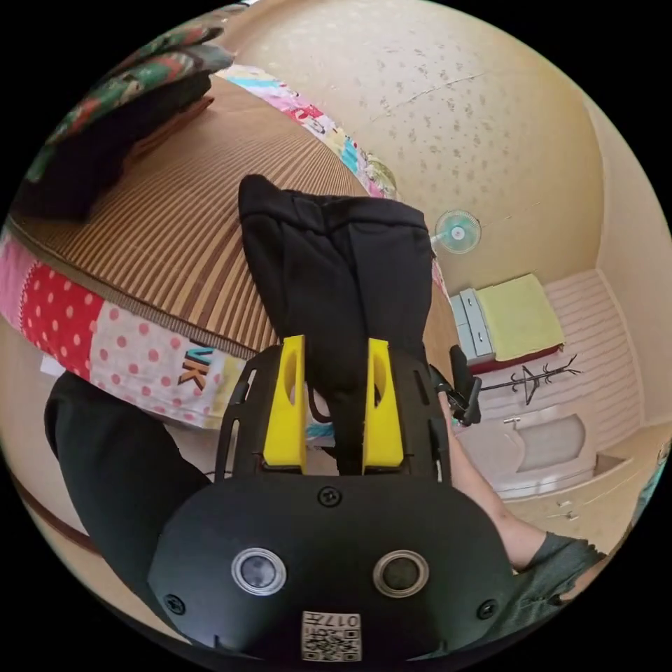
Prompt: From this vantage point, how far off is the point at x=474, y=290?
Response: About 231.0 cm from the camera.

Prompt: The point at x=211, y=241 — depth?
Response: The depth is 19.9 cm.

Prompt: Is the gap between the camera and the point at x=311, y=185 smaller than 20 cm?
Response: nope

Prompt: Work out how far the point at x=465, y=288 is from the camera's viewpoint.
Response: It's 240.1 cm away.

